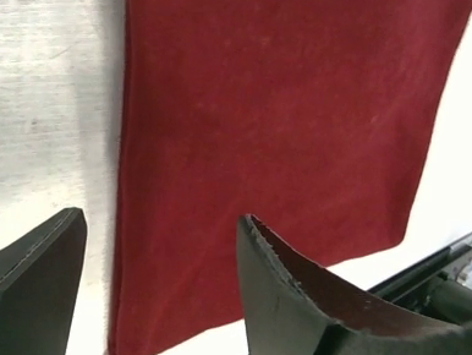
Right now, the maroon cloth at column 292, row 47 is 119 millimeters from the gripper tips.
